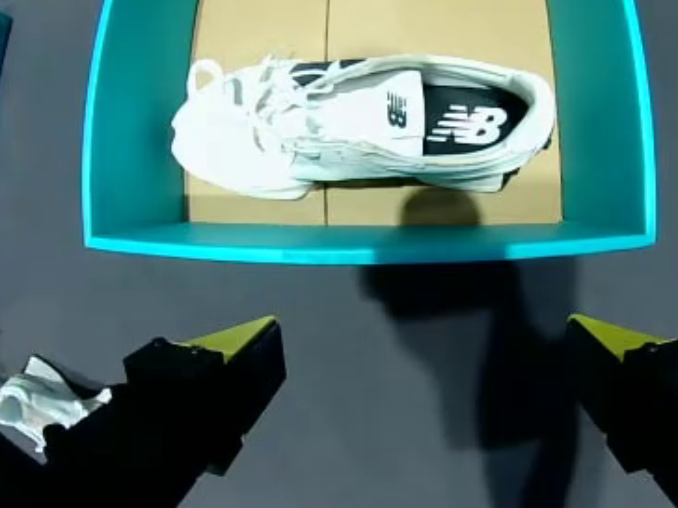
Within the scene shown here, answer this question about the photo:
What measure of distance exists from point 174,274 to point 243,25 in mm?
254

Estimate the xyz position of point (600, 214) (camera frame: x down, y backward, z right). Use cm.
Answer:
(-2.3, -23.9, 18.7)

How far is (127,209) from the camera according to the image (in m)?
0.28

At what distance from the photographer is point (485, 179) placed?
0.26 meters

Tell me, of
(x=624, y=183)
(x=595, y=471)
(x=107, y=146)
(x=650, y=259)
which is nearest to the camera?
(x=624, y=183)

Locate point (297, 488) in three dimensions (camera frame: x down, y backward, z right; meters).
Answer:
(0.275, -0.404, -0.063)

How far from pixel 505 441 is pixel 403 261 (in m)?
0.28

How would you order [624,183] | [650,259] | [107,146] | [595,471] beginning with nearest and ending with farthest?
[624,183]
[107,146]
[650,259]
[595,471]

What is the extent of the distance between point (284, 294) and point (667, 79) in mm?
451

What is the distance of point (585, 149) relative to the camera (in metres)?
0.25

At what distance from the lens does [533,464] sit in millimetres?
357

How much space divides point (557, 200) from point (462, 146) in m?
0.11

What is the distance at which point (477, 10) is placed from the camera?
29.2cm

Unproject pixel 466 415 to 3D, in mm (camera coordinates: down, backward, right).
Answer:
(167, -358, 117)

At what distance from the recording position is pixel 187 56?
0.34 metres

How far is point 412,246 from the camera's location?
0.21m

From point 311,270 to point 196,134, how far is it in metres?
0.15

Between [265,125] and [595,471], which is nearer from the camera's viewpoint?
[265,125]

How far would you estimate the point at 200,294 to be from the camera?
38.2cm

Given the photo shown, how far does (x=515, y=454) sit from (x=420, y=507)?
12.6cm

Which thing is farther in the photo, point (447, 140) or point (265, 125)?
point (447, 140)

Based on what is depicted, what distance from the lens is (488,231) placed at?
0.26 metres

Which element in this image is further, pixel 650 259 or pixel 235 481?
pixel 235 481
